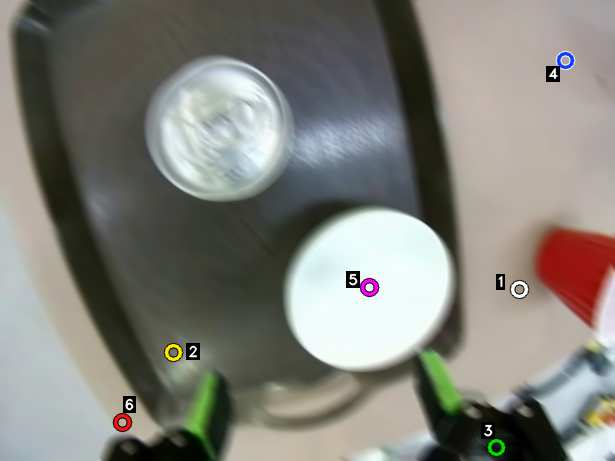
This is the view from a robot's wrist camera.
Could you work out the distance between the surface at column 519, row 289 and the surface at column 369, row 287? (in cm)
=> 20.1
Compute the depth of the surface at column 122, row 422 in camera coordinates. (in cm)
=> 28.7
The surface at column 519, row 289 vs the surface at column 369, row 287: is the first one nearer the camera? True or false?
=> false
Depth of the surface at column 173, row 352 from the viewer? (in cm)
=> 26.8
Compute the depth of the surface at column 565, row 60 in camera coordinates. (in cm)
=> 24.7
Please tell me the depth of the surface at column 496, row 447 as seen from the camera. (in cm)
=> 7.5
